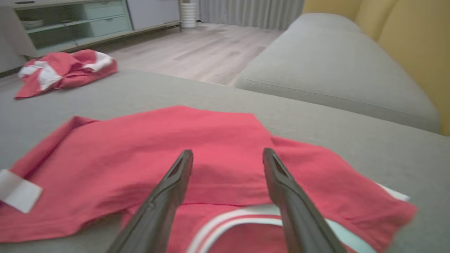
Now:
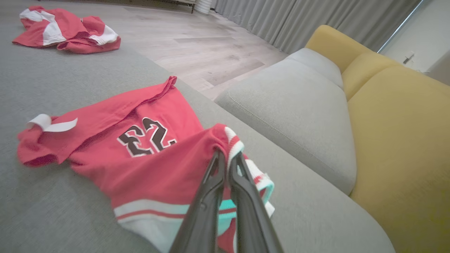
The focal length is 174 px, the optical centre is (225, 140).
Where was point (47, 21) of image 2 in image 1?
[42, 68]
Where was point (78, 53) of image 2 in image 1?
[77, 86]
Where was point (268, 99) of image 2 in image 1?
[291, 65]
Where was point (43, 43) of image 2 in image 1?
[42, 88]
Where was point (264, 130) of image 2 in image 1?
[300, 99]
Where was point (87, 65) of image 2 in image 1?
[87, 93]
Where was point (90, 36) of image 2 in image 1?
[84, 66]
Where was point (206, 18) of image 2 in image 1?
[196, 31]
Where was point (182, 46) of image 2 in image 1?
[182, 62]
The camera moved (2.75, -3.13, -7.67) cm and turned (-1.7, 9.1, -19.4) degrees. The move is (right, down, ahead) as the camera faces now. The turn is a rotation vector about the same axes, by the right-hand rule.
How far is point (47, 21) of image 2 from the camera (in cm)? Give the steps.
Match in image 1: (42, 68)
Lens distortion: too large to triangulate
Estimated depth ≈ 37.0 cm
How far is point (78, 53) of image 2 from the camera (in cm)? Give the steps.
Match in image 1: (77, 86)
Lens distortion: too large to triangulate
Estimated depth ≈ 37.6 cm
